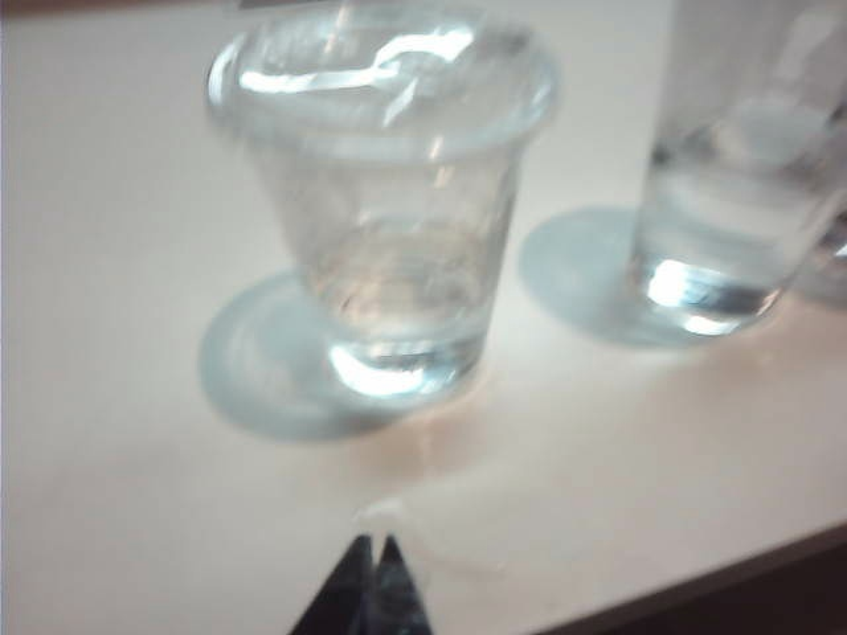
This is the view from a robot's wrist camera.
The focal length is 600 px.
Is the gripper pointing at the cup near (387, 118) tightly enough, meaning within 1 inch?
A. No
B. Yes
A. No
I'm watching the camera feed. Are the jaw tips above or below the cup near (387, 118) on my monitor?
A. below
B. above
A. below
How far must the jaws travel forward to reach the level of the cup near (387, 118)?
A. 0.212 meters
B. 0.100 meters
B. 0.100 meters
